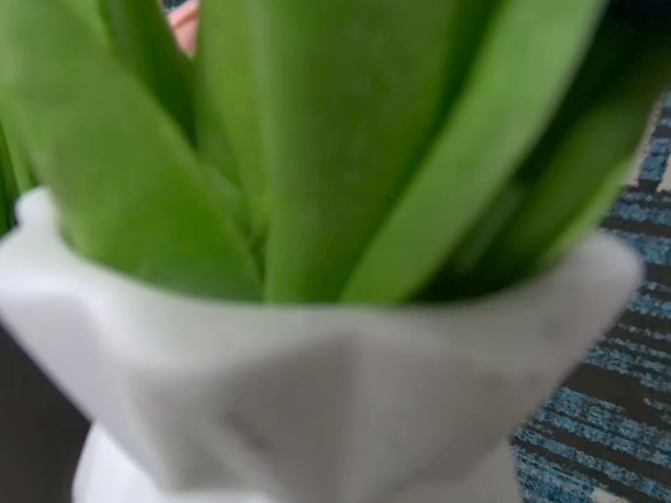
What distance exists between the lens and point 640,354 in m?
0.210

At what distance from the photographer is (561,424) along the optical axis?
23.1cm

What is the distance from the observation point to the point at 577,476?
0.231 meters

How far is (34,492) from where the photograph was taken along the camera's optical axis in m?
0.154

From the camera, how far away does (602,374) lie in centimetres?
21.8

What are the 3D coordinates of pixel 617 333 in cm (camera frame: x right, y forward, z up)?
(13.3, 21.2, -3.8)

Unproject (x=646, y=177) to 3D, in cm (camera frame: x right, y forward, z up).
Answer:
(13.2, 19.7, 2.9)

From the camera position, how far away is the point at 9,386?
0.143 meters

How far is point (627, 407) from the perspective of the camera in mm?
215

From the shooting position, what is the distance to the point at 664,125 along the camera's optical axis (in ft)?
0.628

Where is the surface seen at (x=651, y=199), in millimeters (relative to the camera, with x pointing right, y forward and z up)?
(135, 198, 20)

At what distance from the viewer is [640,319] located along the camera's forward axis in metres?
0.207
